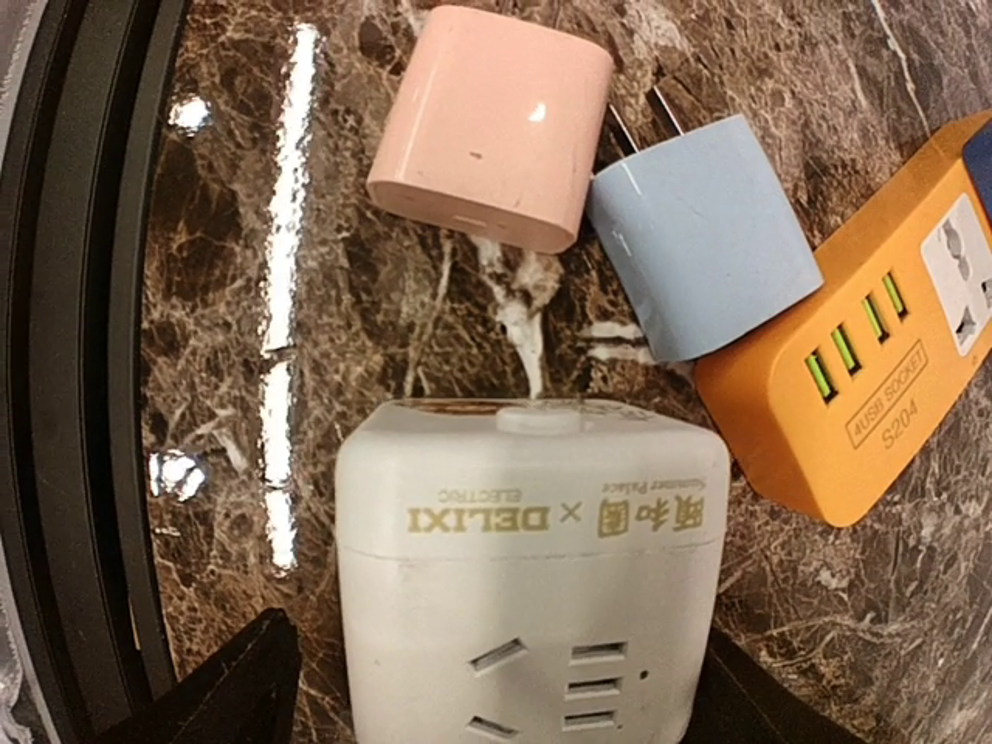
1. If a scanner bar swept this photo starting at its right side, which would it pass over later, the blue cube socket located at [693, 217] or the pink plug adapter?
The pink plug adapter.
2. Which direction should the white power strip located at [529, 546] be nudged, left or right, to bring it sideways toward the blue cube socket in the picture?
Right.
